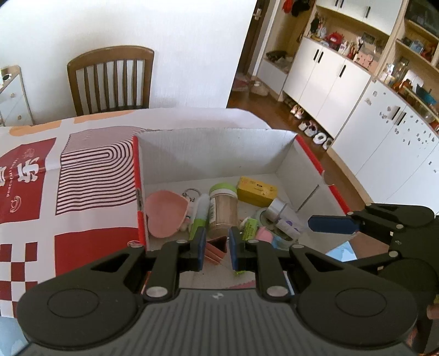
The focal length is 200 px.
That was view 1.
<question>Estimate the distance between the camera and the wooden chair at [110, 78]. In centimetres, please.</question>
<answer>I'd estimate 89.4 centimeters.</answer>
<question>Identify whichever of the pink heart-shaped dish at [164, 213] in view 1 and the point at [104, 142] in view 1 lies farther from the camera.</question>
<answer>It's the point at [104, 142] in view 1.</answer>
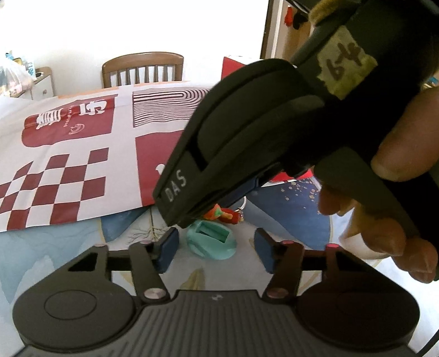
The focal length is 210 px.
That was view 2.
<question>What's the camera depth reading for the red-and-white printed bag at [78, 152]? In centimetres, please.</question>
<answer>About 24.0 centimeters from the camera.</answer>
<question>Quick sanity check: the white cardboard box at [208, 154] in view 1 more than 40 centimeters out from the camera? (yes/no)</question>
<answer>No</answer>
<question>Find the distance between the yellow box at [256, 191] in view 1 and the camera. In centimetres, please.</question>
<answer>The camera is 34.4 centimeters from the yellow box at [256, 191] in view 1.</answer>
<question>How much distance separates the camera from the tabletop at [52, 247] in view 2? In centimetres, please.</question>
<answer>Its depth is about 13.4 centimeters.</answer>
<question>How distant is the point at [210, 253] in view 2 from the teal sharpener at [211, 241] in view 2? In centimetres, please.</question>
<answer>It's about 0.9 centimeters.</answer>
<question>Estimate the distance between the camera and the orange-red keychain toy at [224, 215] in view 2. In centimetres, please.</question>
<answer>That's 16.9 centimeters.</answer>
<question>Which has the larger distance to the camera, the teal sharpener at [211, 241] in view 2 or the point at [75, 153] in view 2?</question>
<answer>Looks like the point at [75, 153] in view 2.</answer>
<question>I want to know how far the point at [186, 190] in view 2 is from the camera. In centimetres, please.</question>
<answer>About 8.2 centimeters.</answer>
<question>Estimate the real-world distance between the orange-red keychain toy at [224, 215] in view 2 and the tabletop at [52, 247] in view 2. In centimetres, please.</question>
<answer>Around 16.1 centimeters, point to point.</answer>
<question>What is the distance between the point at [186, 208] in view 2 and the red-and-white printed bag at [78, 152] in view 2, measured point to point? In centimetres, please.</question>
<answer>24.0 centimeters or so.</answer>
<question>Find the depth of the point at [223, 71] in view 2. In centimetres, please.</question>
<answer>I'd estimate 32.1 centimeters.</answer>
